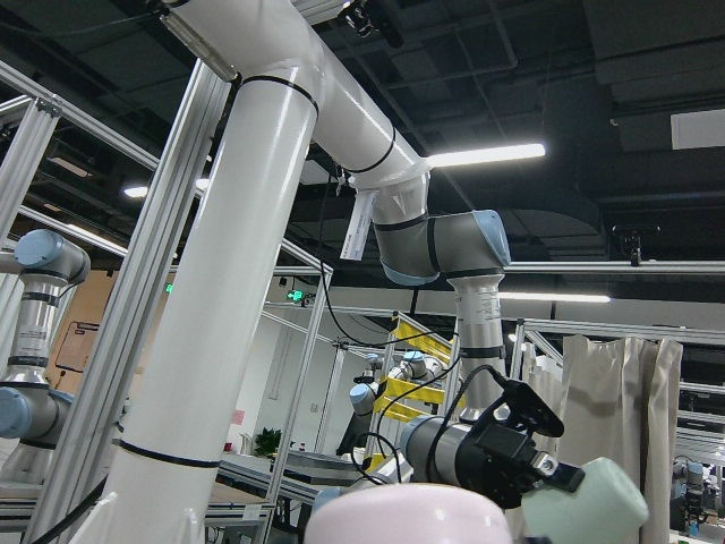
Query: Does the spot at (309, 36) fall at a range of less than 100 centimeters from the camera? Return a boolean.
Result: True
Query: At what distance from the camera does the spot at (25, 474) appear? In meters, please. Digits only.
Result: 1.325
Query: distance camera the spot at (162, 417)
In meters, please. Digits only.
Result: 0.600
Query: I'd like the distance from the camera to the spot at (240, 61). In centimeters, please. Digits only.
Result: 73.4
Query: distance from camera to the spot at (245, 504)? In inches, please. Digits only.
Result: 70.9
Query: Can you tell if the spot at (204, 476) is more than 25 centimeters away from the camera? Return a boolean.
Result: True
